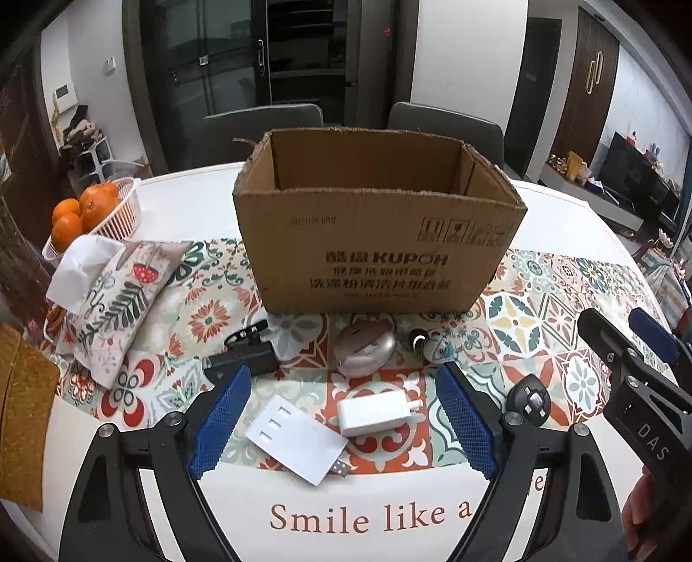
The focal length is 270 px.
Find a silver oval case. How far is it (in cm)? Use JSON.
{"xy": [366, 348], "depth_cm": 22.6}
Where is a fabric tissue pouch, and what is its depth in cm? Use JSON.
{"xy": [117, 298], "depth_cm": 22.4}
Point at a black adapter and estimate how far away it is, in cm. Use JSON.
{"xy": [245, 357], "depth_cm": 22.0}
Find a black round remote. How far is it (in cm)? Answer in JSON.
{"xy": [530, 400], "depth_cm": 19.2}
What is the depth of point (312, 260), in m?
0.210
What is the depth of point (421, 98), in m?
1.024
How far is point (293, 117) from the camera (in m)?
0.538
